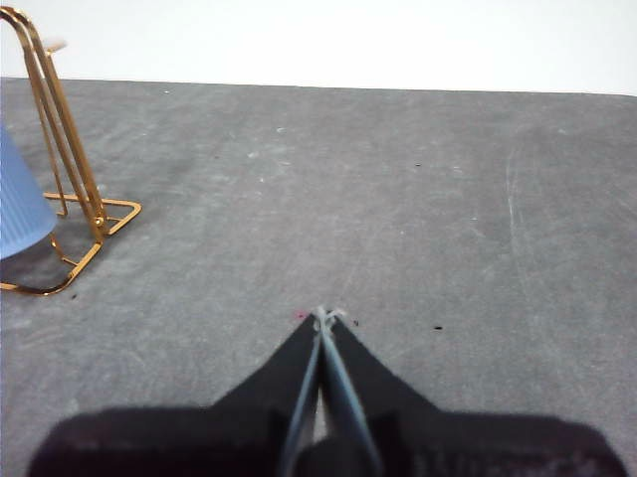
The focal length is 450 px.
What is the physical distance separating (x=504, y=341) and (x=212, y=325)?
183mm

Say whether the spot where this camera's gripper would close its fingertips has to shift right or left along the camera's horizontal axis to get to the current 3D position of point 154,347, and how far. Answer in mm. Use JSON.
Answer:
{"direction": "left", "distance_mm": 103}

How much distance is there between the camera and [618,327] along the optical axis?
28.9 centimetres

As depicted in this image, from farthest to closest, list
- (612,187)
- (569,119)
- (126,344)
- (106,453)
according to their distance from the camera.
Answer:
(569,119), (612,187), (126,344), (106,453)

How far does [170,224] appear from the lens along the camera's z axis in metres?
0.384

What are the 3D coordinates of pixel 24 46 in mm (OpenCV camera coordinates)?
(-186, -118, 276)

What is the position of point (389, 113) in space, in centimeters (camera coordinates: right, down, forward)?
(8.7, -16.9, 61.6)

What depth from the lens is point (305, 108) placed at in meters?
0.629

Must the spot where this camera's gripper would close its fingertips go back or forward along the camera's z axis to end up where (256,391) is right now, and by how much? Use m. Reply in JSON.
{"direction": "back", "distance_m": 0.050}

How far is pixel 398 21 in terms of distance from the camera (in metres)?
0.665

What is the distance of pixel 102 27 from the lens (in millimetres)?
695

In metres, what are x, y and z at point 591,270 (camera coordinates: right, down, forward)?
(0.197, 0.025, 0.335)

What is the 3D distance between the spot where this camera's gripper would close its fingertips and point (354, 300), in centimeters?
17.5

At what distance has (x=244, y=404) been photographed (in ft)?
0.256

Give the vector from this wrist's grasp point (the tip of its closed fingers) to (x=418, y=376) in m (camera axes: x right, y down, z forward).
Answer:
(0.053, 0.054, 0.122)

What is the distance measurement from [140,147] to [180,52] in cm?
27.3

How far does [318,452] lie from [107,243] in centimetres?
28.9

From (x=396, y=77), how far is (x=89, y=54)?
490 mm

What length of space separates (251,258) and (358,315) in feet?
0.326

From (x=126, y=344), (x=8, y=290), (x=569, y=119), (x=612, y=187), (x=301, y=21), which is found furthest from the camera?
(x=301, y=21)

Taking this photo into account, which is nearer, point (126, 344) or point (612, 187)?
point (126, 344)

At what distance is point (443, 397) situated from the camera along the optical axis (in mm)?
245

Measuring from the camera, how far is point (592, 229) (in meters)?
0.380

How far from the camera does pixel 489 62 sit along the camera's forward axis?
2.245 feet

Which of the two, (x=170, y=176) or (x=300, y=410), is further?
(x=170, y=176)

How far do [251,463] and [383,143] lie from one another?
1.649ft
